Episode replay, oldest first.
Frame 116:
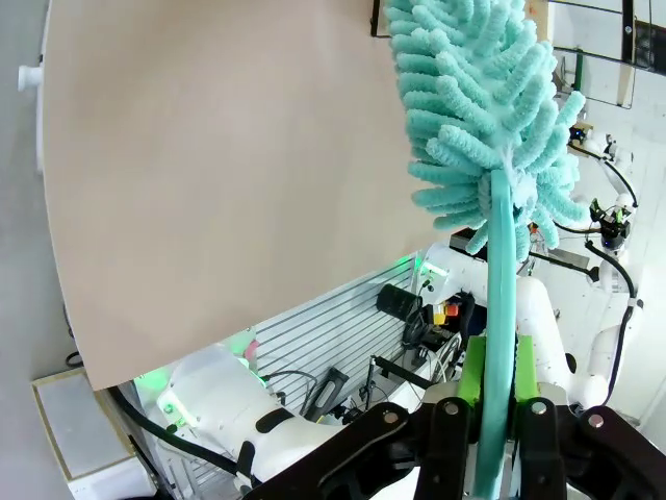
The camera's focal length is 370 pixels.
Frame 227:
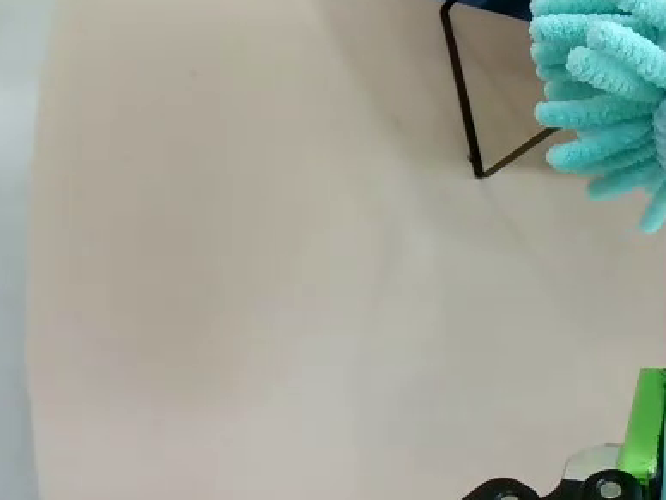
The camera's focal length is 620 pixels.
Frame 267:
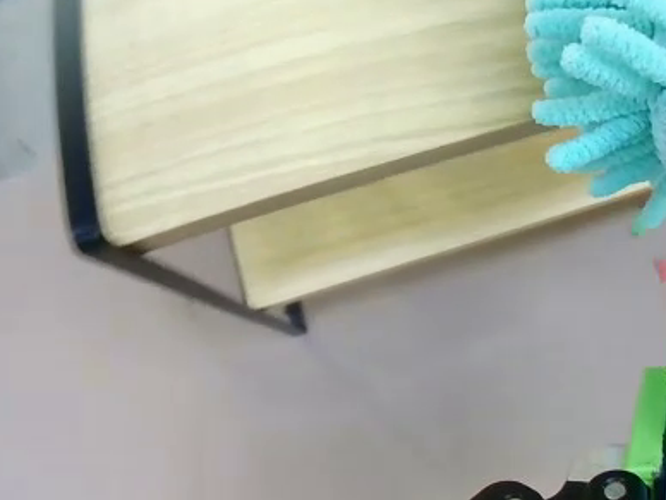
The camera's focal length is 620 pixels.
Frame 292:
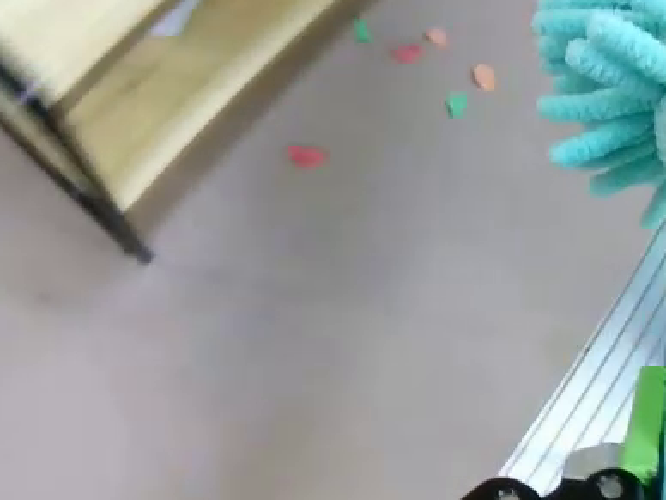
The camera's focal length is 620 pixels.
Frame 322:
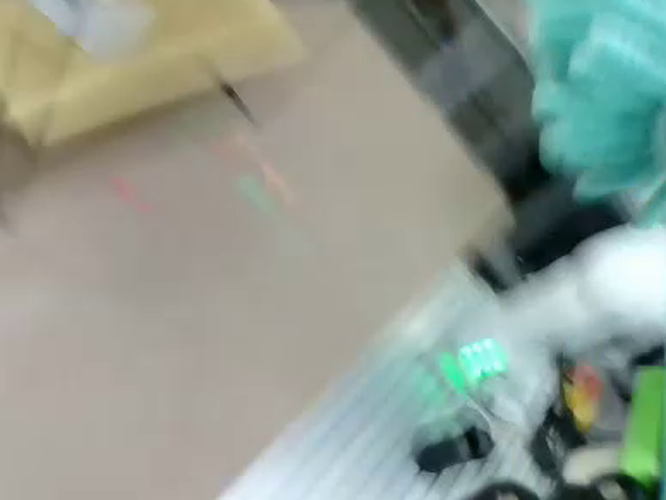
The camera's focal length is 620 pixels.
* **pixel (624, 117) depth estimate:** 15 cm
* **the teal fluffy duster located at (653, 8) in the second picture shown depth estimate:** 13 cm
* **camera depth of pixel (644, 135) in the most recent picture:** 15 cm
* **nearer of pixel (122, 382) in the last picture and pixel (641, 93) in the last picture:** pixel (641, 93) in the last picture
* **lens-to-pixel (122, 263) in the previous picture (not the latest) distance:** 52 cm
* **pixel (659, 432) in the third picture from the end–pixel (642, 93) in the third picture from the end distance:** 8 cm
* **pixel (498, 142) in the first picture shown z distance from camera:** 13 cm
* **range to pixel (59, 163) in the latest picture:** 76 cm
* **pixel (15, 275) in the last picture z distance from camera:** 63 cm
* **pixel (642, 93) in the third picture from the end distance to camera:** 14 cm
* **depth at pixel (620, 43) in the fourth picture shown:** 13 cm
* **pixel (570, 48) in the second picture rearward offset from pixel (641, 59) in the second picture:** 2 cm
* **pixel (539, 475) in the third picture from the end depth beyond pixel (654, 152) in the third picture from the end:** 35 cm
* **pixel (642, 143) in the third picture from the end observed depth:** 15 cm
